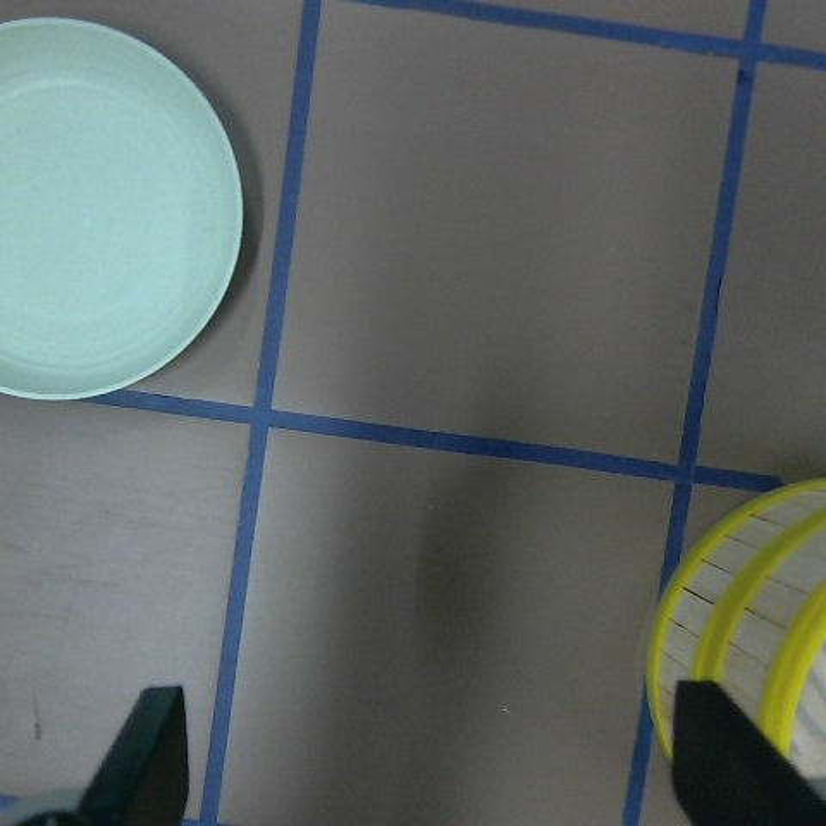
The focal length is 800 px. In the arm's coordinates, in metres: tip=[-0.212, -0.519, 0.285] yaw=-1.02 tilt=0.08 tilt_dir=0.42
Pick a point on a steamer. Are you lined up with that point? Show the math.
Steamer: at (787, 618)
Going straight down, the gripper lands at: (379, 505)
Offset right in the image ≈ 0.174 m
Offset up in the image ≈ -0.036 m
Image right, in the arm's axes = (cos(yaw), sin(yaw)) = (cos(-1.02), sin(-1.02)) = (0.523, -0.852)
Image up, in the arm's axes = (-sin(yaw), cos(yaw)) = (0.852, 0.523)
Move = offset right * image right + offset up * image up = 0.174 * (0.523, -0.852) + (-0.036) * (0.852, 0.523) = (0.060, -0.167) m
Goal = tip + move = (-0.212, -0.519) + (0.060, -0.167) = (-0.152, -0.686) m
Distance to move = sqrt(0.060^2 + (-0.167)^2) = 0.177 m
Lined up (within 0.02 m)? 0.177 >= 0.02, so no
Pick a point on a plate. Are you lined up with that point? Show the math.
Plate: at (47, 207)
Going straight down, the gripper lands at: (379, 505)
Offset right in the image ≈ -0.182 m
Offset up in the image ≈ 0.168 m
Image right, in the arm's axes = (cos(yaw), sin(yaw)) = (cos(-1.02), sin(-1.02)) = (0.523, -0.852)
Image up, in the arm's axes = (-sin(yaw), cos(yaw)) = (0.852, 0.523)
Move = offset right * image right + offset up * image up = -0.182 * (0.523, -0.852) + 0.168 * (0.852, 0.523) = (0.048, 0.243) m
Goal = tip + move = (-0.212, -0.519) + (0.048, 0.243) = (-0.164, -0.276) m
Distance to move = sqrt(0.048^2 + 0.243^2) = 0.248 m
Lined up (within 0.02 m)? 0.248 >= 0.02, so no
